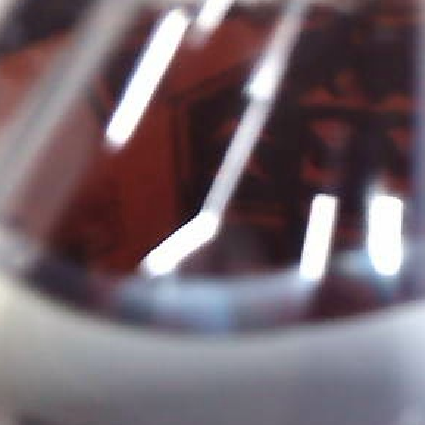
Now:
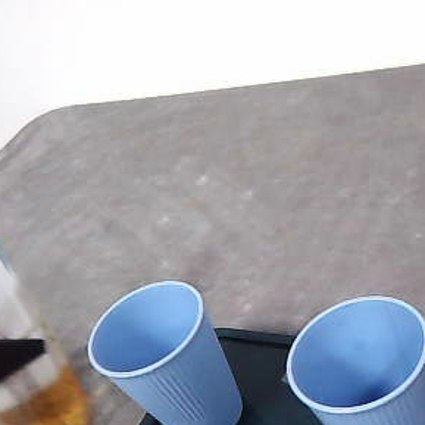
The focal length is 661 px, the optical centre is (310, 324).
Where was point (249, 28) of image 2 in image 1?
out of view
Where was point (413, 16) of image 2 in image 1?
out of view
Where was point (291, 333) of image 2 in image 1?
out of view
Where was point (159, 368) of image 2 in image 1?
out of view
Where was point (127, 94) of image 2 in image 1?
out of view
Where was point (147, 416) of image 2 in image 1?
out of view
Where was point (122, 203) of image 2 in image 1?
out of view
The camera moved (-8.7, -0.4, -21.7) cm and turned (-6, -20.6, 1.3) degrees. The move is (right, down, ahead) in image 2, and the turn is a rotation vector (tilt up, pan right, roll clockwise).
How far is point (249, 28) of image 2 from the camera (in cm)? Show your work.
Match in image 1: out of view, so can't triangulate
Estimated depth ≈ 81.1 cm
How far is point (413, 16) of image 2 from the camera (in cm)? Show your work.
Match in image 1: out of view, so can't triangulate
Estimated depth ≈ 73.2 cm
